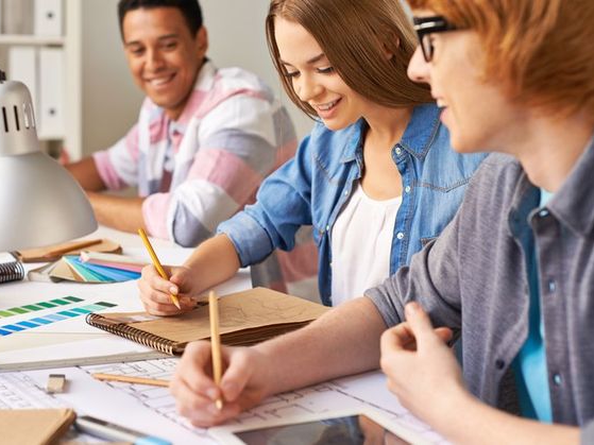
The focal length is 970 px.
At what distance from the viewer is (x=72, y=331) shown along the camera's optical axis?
1.44m

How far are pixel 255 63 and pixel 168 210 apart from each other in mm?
1527

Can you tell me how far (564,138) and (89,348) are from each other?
0.70 metres

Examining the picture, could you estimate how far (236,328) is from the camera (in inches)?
53.5

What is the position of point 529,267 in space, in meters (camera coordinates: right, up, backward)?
(0.27, -0.05, -1.13)

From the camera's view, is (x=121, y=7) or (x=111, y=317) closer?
(x=111, y=317)

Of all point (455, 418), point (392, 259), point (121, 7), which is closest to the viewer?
point (455, 418)

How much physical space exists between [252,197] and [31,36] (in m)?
1.36

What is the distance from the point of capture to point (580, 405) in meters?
1.03

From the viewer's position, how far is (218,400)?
1058mm

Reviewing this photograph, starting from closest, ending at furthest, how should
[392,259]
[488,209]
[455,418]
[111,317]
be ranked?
[455,418]
[488,209]
[111,317]
[392,259]

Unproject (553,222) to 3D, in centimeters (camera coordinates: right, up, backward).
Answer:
(27, 0, -104)

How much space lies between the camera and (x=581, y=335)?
1020 mm

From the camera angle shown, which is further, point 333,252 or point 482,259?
point 333,252

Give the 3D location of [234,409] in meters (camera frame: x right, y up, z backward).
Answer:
(-0.07, -0.21, -1.08)

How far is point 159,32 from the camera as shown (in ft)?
9.33

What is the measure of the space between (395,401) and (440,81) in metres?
0.38

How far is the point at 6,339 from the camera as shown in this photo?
140 cm

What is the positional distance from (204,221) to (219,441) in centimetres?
137

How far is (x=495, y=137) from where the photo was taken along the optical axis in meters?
1.07

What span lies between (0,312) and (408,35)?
0.83 meters

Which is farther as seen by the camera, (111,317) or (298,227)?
(298,227)

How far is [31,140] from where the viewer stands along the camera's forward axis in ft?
3.29
